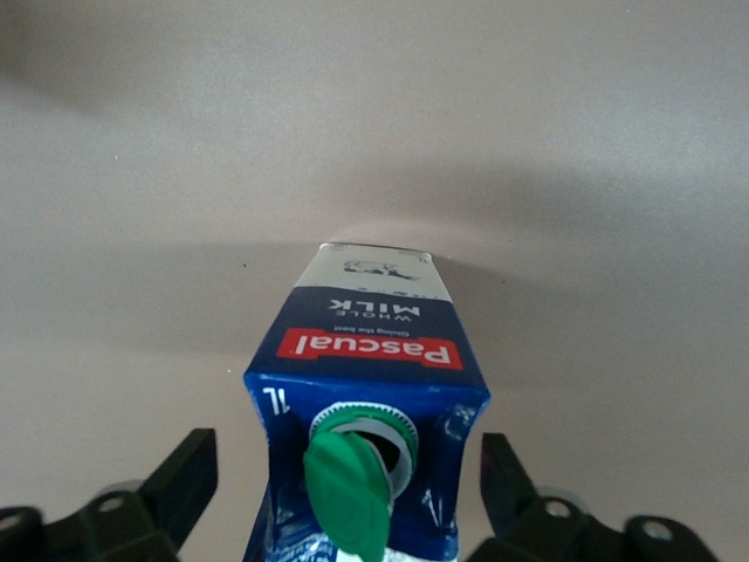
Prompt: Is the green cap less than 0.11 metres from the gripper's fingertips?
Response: yes

